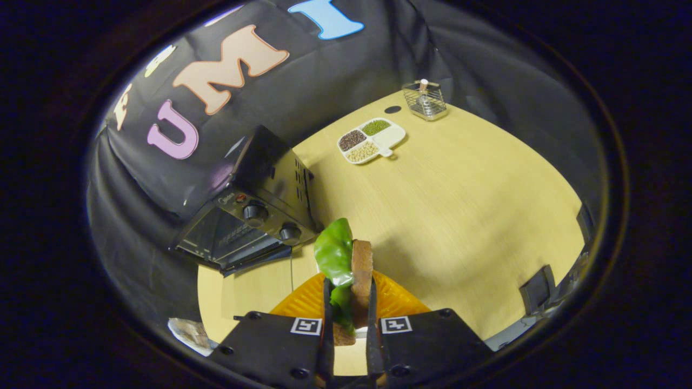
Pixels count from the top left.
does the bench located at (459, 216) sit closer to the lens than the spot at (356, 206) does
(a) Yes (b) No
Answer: (a)
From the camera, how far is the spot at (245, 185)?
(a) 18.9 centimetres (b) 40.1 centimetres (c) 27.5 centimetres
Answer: (a)
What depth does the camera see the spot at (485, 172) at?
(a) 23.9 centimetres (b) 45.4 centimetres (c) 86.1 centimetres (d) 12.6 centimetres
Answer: (a)
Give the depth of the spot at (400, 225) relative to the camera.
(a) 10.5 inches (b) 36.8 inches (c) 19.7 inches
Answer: (a)
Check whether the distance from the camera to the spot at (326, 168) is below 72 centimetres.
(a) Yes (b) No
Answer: (a)
